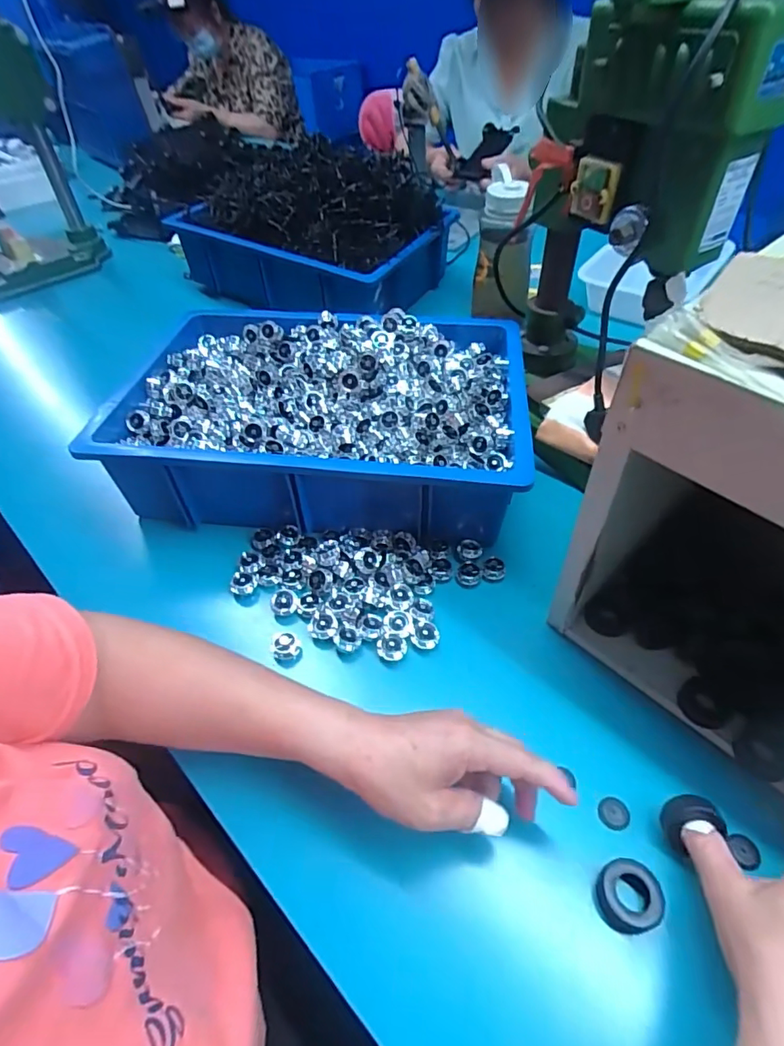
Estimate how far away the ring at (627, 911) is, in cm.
32.3
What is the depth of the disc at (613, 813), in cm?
36.0
